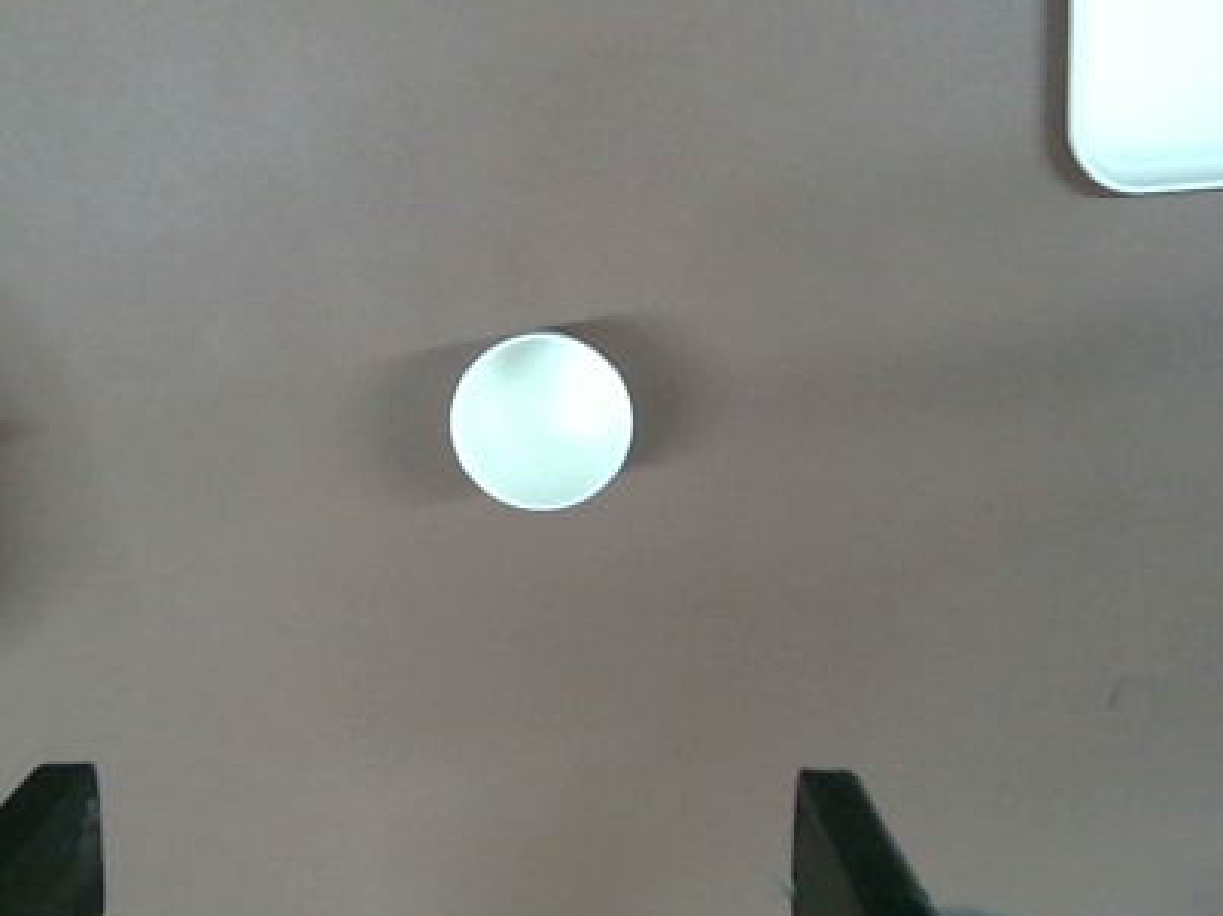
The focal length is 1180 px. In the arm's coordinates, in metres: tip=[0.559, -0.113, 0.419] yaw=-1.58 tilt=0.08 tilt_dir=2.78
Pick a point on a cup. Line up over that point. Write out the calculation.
Cup: pixel (543, 421)
Where the gripper would land: (522, 383)
Gap right in the image ≈ 0.009 m
Gap up in the image ≈ -0.017 m
Image right, in the arm's axes = (cos(yaw), sin(yaw)) = (cos(-1.58), sin(-1.58)) = (-0.009, -1.000)
Image up, in the arm's axes = (-sin(yaw), cos(yaw)) = (1.000, -0.009)
Move = gap right × image right + gap up × image up = 0.009 × (-0.009, -1.000) + (-0.017) × (1.000, -0.009) = (-0.017, -0.009) m
Goal = tip + move = (0.559, -0.113) + (-0.017, -0.009) = (0.542, -0.122) m
Length of the move = √((-0.017)² + (-0.009)²) = 0.019 m
Lined up before the move (within 0.02 m)? 0.019 < 0.02, so yes
